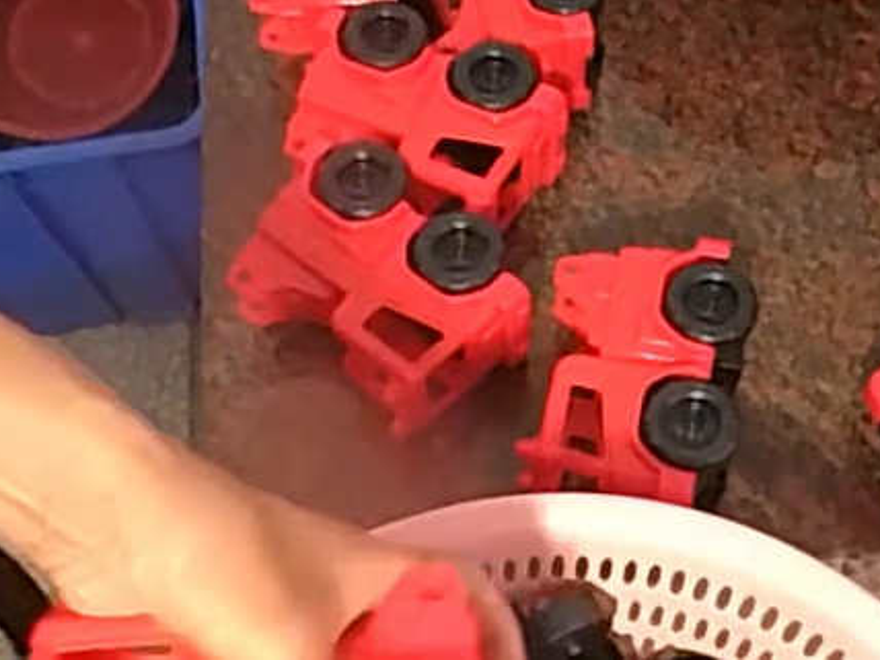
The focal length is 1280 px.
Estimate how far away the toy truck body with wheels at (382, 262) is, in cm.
68.3
